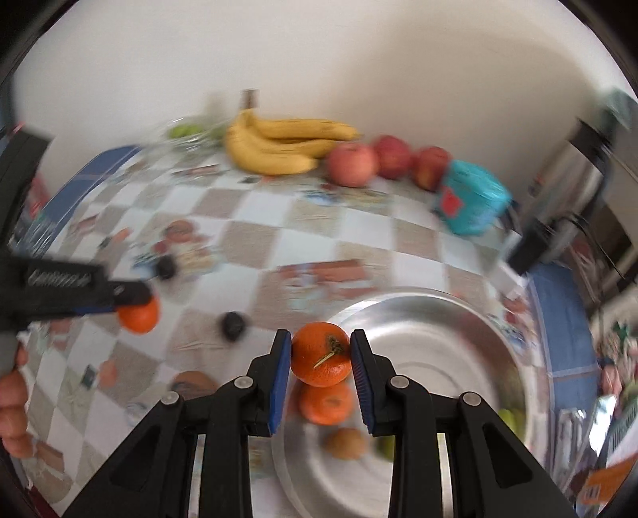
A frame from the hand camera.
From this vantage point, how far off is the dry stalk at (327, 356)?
Estimated at 118 mm.

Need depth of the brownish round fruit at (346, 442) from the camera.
Looks like 141 mm.

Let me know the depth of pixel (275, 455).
That's 124 mm.

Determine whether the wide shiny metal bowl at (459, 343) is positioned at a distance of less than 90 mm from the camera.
No.

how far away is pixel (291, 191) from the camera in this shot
322 mm or so.

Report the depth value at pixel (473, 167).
Close to 264 mm.

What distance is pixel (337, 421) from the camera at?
It's about 149 mm away.

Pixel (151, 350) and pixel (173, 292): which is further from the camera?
Pixel (173, 292), it's more distant.

